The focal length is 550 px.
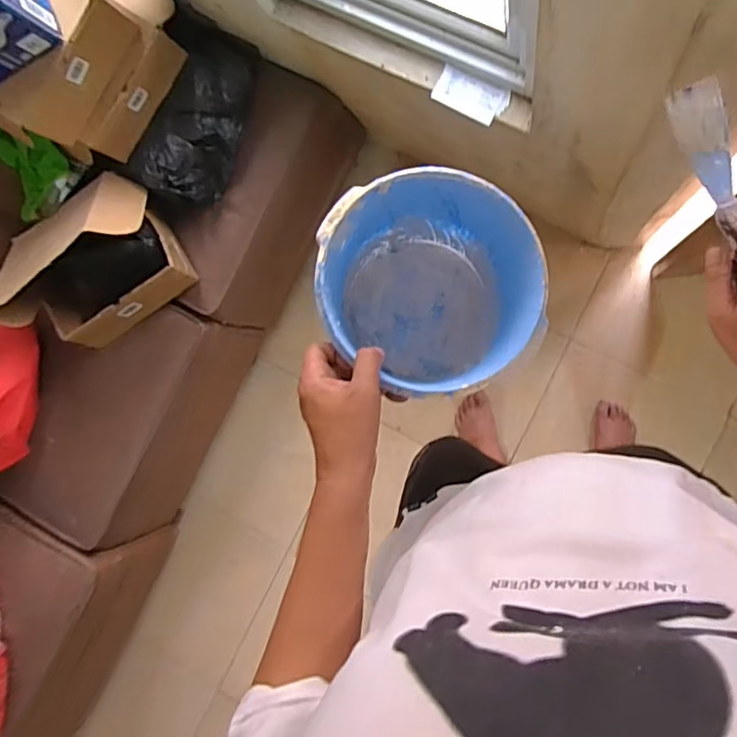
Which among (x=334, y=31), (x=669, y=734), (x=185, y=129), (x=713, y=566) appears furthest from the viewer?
(x=185, y=129)

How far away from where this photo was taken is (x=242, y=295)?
1.317 metres

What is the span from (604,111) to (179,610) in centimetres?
177.0

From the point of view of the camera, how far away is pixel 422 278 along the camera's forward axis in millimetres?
689

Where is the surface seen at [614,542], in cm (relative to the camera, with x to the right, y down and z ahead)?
(15.5, 10.6, 34.0)

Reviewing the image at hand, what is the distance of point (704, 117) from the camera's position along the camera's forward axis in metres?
0.417

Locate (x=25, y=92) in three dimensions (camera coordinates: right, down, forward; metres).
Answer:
(-0.579, -0.485, 0.994)

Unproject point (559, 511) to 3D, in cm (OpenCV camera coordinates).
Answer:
(13.6, 9.7, 38.4)

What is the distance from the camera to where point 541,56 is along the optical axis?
0.599 metres

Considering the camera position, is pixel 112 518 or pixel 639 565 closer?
pixel 639 565

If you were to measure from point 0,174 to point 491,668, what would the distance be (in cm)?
160.5

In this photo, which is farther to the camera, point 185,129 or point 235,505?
point 235,505

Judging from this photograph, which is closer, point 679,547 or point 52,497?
point 679,547

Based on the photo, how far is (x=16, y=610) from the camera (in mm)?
1405

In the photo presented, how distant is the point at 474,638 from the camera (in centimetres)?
27.6

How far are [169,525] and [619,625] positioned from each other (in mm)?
1526

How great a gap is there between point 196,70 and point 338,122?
1.073 feet

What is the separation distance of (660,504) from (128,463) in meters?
1.191

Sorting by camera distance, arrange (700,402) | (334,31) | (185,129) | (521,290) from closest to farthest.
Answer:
(521,290), (334,31), (185,129), (700,402)

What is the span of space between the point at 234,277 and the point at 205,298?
7.6cm

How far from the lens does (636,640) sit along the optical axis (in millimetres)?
254

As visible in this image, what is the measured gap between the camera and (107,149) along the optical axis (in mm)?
1114

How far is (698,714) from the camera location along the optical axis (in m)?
0.210
